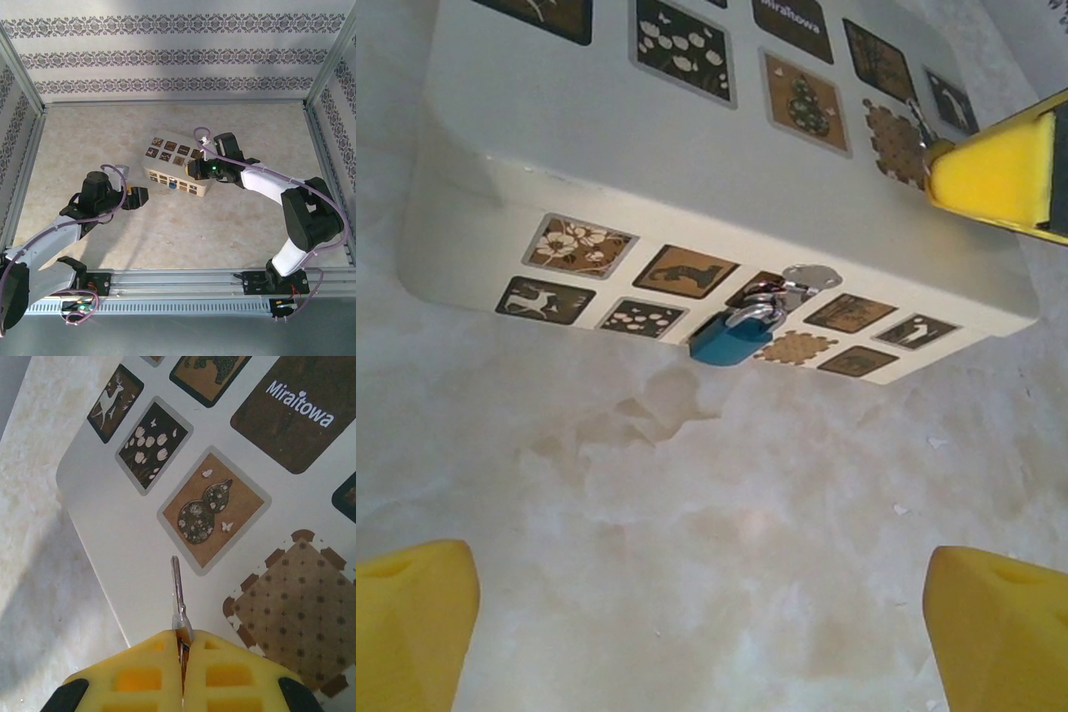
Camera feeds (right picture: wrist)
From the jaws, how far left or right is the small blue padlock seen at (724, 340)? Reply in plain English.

Lining my fingers up with the small blue padlock seen at (724, 340) takes a sideways move of 0.9cm to the right.

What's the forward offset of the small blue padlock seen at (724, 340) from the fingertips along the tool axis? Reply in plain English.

The approach depth from the fingertips to the small blue padlock seen at (724, 340) is about 13.8cm.

